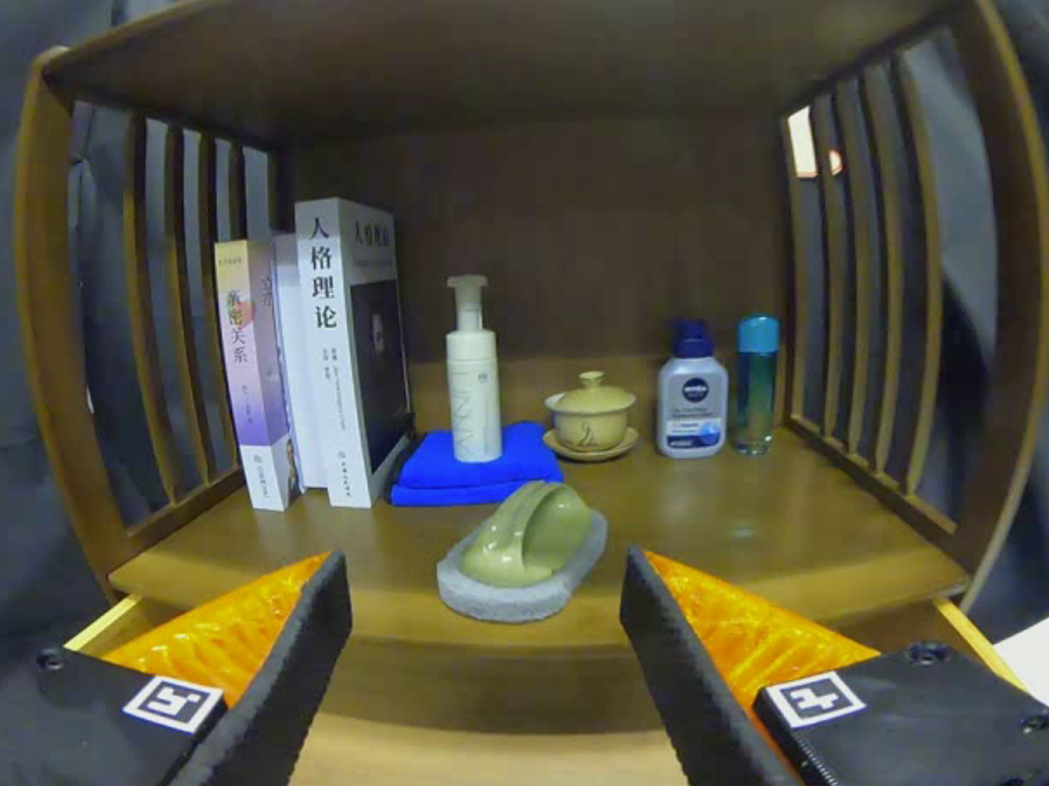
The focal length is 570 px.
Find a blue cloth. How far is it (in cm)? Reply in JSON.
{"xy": [437, 483], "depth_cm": 42.0}
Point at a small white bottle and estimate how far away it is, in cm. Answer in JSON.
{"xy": [475, 405], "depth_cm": 46.9}
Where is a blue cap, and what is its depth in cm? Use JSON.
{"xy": [762, 330], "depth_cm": 44.8}
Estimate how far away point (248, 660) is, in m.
0.084
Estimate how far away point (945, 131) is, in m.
0.784
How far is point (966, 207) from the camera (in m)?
0.766
